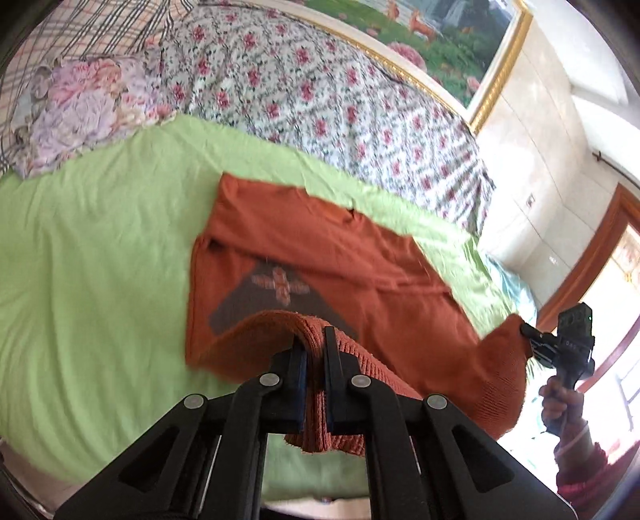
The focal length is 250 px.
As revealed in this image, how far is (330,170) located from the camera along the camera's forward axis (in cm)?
65.9

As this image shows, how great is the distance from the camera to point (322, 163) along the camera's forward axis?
0.654 meters

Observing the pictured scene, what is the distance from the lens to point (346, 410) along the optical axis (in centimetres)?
6.9

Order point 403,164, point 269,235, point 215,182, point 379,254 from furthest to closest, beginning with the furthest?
1. point 403,164
2. point 379,254
3. point 215,182
4. point 269,235

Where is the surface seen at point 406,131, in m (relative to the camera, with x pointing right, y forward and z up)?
(0.296, 0.670, 0.445)

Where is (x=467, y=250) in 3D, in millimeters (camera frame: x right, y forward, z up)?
(608, 849, 77)

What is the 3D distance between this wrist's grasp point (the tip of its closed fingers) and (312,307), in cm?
16.1

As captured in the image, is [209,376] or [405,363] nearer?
[209,376]

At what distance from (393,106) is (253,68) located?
424 millimetres

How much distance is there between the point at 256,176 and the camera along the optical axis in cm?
49.1

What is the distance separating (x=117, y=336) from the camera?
0.152 metres

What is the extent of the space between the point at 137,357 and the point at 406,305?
384 mm

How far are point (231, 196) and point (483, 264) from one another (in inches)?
36.21

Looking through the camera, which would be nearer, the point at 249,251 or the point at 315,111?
the point at 249,251

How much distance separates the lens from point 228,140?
0.522m

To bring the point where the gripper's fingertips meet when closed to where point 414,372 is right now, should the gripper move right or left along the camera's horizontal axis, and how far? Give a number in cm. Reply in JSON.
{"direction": "right", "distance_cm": 13.0}

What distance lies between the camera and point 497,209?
44.25 inches

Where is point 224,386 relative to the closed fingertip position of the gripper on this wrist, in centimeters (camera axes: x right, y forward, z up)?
(-7.3, 4.5, -6.0)

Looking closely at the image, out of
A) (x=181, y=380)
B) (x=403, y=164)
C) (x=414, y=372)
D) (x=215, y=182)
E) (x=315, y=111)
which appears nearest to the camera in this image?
(x=181, y=380)

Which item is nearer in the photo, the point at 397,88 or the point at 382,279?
the point at 382,279

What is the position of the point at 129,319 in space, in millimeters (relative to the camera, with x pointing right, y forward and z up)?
(-161, 168, -44)

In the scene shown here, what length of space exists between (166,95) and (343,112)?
50.1 cm

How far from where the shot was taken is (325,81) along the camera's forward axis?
512 mm

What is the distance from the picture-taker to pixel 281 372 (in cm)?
8.6

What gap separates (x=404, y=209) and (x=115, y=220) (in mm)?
760

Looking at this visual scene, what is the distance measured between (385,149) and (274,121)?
13.65 inches

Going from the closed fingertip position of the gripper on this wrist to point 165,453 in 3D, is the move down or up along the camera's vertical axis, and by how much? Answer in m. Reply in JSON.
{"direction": "down", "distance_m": 0.017}
